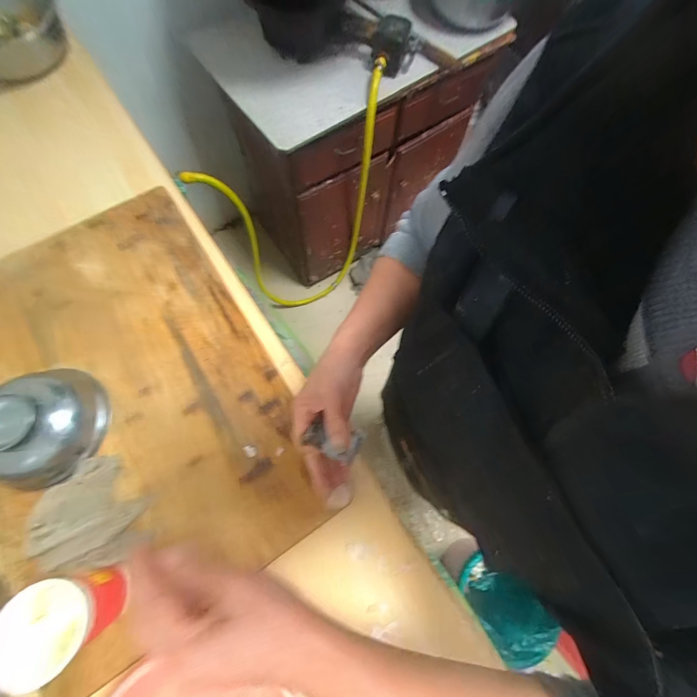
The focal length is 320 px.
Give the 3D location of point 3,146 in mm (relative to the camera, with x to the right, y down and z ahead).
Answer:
(-603, -353, 555)

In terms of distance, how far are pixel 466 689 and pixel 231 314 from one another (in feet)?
1.417

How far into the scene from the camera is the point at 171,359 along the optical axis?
429mm

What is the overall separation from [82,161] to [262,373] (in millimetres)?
538

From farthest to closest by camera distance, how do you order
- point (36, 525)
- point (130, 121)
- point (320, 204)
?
point (320, 204) > point (130, 121) > point (36, 525)

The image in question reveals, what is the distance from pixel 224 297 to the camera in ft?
1.493

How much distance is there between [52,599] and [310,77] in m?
1.056

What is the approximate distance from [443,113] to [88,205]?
3.258ft

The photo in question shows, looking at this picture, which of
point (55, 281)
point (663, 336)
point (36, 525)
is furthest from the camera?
point (55, 281)

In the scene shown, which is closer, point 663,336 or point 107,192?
point 663,336

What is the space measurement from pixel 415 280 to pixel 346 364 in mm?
128

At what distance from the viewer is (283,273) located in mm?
1298

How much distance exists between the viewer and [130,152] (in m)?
0.551

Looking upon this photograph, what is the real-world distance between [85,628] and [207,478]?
0.152 meters

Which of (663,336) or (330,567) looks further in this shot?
(330,567)

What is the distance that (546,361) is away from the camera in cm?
19.8

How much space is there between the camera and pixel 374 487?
404 mm

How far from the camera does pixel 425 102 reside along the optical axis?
2.983 feet

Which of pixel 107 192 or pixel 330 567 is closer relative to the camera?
pixel 330 567

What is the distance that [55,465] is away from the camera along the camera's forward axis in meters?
0.372

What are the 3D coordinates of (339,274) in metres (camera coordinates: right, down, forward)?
(-0.041, -0.328, 1.413)

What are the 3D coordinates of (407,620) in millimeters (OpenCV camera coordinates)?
(67, 307, 358)

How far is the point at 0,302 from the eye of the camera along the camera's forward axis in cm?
45.4
